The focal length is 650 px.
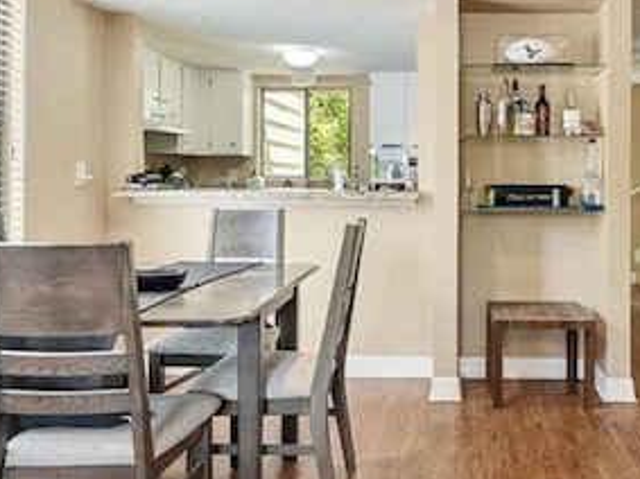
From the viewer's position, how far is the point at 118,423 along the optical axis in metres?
1.91

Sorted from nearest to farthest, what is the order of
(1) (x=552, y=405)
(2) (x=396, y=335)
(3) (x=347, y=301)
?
(3) (x=347, y=301)
(1) (x=552, y=405)
(2) (x=396, y=335)

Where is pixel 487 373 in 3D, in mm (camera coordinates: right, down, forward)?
(957, 757, 3630)

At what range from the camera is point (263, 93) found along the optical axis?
21.3ft

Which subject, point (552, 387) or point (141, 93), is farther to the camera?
point (141, 93)

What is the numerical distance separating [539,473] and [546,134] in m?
1.84

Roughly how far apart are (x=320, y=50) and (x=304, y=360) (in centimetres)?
306

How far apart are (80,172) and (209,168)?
7.97 ft

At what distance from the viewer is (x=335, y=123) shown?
253 inches

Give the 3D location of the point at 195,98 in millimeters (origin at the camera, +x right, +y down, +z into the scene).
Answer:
(-1008, -1226, 5848)

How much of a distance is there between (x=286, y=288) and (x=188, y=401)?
1.58 ft

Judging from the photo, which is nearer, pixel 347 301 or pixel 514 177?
pixel 347 301

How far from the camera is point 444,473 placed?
259 centimetres

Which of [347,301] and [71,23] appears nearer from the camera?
[347,301]

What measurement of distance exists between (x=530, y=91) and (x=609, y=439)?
1939 millimetres

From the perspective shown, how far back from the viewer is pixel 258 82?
21.2 feet

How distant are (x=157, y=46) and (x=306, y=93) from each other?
1833mm

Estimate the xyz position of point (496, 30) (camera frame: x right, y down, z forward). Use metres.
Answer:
(1.03, -1.22, 3.61)

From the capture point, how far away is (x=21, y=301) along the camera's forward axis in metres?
1.75

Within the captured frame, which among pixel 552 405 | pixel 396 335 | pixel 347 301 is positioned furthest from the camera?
pixel 396 335

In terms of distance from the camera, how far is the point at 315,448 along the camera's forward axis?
224cm

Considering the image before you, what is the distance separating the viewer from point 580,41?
3522mm

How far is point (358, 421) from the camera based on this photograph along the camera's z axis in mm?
3199
